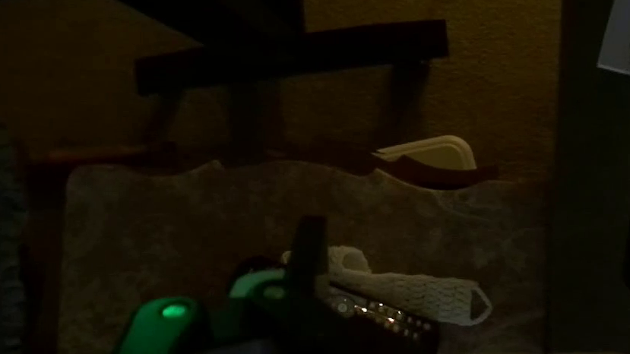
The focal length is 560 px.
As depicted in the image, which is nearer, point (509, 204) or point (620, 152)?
point (620, 152)

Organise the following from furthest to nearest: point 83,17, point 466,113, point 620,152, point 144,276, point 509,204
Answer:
point 83,17
point 466,113
point 144,276
point 509,204
point 620,152

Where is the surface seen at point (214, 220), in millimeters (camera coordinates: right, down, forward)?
(-107, 47, 621)

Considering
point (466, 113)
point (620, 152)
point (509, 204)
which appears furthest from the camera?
point (466, 113)

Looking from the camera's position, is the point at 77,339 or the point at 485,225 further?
the point at 77,339

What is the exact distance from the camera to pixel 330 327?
0.322 feet

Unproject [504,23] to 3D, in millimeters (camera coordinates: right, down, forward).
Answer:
(361, -292, 1021)

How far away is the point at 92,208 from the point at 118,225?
3.8cm

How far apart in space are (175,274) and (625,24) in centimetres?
50.2

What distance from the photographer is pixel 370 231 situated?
0.582m

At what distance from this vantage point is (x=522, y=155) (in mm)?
1020

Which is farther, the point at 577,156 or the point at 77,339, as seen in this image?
the point at 77,339

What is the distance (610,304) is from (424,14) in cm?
75.9

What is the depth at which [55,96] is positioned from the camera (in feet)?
4.161

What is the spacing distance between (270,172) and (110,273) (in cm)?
21.6

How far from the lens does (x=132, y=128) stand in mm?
1224

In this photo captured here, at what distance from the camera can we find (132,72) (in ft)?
4.011

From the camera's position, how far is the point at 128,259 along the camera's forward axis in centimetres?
64.8

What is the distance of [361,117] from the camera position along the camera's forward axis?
1.101 metres

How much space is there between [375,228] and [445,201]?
7.8 cm

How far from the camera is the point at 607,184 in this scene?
42.6 cm

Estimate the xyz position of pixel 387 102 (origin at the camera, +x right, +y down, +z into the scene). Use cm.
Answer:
(14.5, -14.6, 108.6)

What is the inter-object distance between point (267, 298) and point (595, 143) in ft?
1.324
